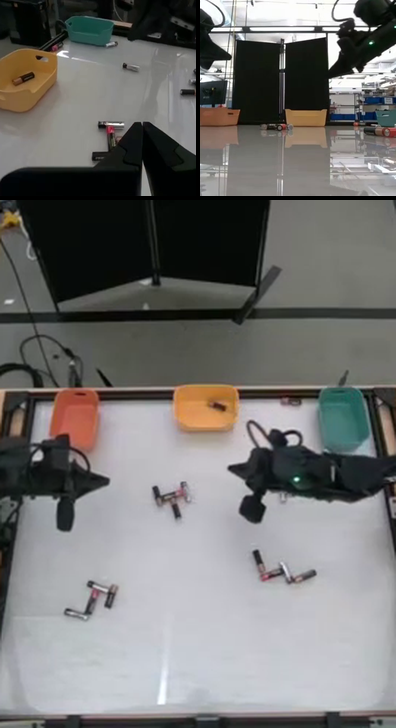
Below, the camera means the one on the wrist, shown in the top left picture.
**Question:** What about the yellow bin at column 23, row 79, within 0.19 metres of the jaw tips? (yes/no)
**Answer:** No

